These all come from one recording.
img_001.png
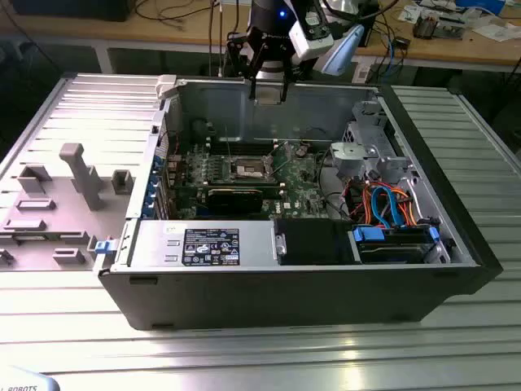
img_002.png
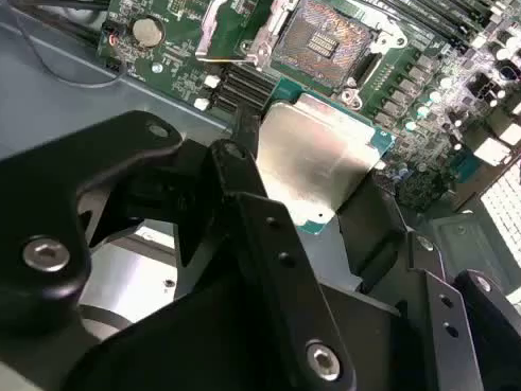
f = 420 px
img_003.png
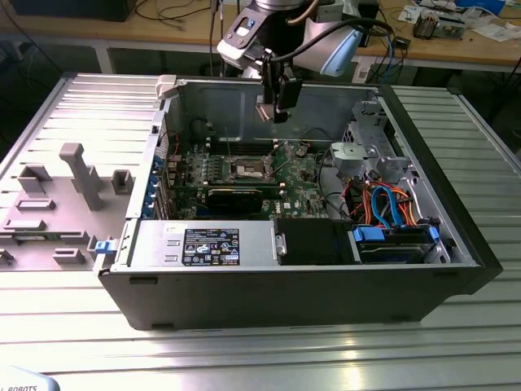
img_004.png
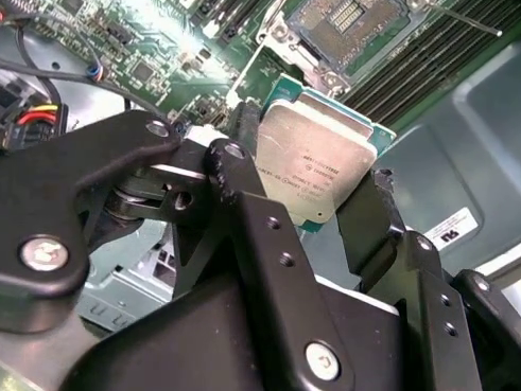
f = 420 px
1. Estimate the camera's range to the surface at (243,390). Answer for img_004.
About 6 cm.
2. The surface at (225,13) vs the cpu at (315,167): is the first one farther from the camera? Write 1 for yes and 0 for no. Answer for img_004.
1
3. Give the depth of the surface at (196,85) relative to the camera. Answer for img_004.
About 29 cm from the camera.
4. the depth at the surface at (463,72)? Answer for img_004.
Estimated at 27 cm.
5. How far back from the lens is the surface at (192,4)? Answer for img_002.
Roughly 28 cm from the viewpoint.
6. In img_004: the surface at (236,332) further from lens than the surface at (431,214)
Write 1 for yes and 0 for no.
0
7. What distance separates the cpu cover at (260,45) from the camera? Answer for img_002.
It's roughly 29 cm from the lens.
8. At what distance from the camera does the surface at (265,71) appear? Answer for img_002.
It's 31 cm away.
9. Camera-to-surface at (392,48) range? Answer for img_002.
That's 29 cm.
